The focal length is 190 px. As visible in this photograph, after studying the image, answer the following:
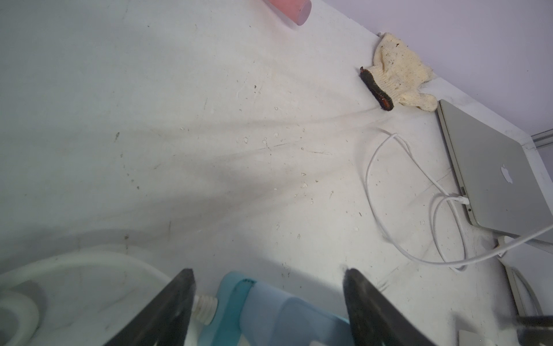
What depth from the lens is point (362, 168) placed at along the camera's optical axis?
232 mm

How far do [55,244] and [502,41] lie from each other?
676 millimetres

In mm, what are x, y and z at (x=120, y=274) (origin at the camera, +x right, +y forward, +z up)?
(-93, 118, -59)

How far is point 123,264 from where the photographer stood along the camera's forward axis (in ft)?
0.39

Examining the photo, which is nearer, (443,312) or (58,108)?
(58,108)

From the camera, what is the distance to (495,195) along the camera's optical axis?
0.32m

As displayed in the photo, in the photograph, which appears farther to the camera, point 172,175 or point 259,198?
point 259,198

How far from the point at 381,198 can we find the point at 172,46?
0.27m

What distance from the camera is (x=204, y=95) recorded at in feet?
0.59

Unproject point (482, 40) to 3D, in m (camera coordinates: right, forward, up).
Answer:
(0.401, 0.370, 0.233)

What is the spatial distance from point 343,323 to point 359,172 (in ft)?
0.55

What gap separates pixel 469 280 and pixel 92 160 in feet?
1.35

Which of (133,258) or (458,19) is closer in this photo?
(133,258)

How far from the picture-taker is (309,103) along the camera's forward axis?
0.23 metres

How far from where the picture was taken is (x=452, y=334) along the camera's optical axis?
0.21m

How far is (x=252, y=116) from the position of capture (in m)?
0.19

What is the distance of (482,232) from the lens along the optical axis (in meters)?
0.29

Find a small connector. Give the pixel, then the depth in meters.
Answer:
(459, 199), 0.283 meters
